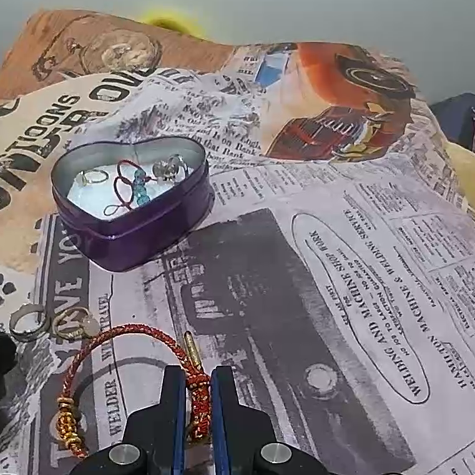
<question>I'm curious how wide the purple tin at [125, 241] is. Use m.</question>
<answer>0.090 m.</answer>
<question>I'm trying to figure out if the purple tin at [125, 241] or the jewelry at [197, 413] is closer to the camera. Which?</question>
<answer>The jewelry.</answer>
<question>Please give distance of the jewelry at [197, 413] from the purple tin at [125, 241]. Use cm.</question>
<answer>10.6 cm.</answer>
